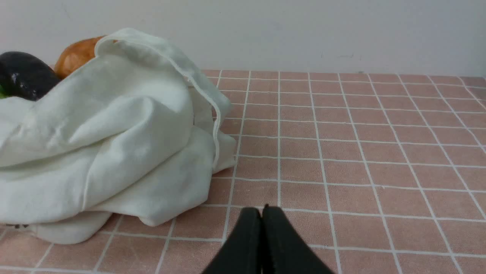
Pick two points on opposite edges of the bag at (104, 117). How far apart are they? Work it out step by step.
Actual size ≈ 13.3 cm
Edges: (91, 56), (126, 214)
Size in the image = √((126 − 91)² + (214 − 56)²) = 162 px
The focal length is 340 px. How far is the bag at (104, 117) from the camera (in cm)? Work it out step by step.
Distance from the camera = focal length × actual size ÷ size in the image = 340 × 13.3 ÷ 162 = 27.9 cm
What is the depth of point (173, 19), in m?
0.542
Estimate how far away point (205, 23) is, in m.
0.544
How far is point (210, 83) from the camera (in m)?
0.292
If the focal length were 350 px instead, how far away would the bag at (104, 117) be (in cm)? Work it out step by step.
Distance from the camera = focal length × actual size ÷ size in the image = 350 × 13.3 ÷ 162 = 28.7 cm
